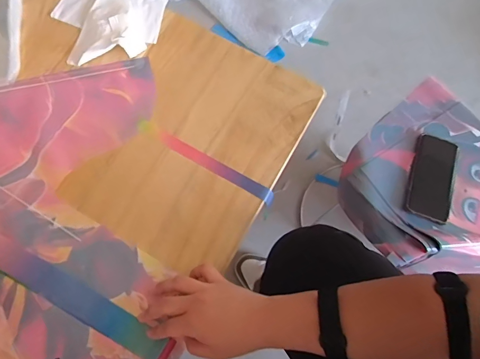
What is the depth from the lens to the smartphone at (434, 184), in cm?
69.6
